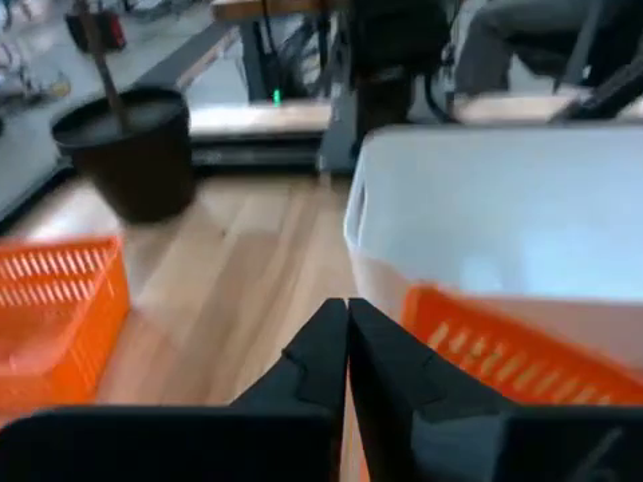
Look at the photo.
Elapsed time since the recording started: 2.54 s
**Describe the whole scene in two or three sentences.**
A wooden table holds slotted orange baskets, a large white bin and a dark pot with a stick or stem rising from it. Dark gripper parts fill the bottom of the view. The background is blurry, with another wooden surface and some dark equipment.

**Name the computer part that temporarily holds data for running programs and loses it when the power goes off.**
RAM

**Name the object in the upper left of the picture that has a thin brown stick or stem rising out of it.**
It is a dark, round pot.

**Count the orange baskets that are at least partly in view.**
There are two orange baskets in view.

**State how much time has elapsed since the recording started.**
2.54 s

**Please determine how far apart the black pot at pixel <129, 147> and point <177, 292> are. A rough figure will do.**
It comes to 125 millimetres.

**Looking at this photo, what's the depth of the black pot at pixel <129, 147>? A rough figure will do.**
About 349 millimetres.

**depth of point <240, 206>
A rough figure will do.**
Looks like 414 millimetres.

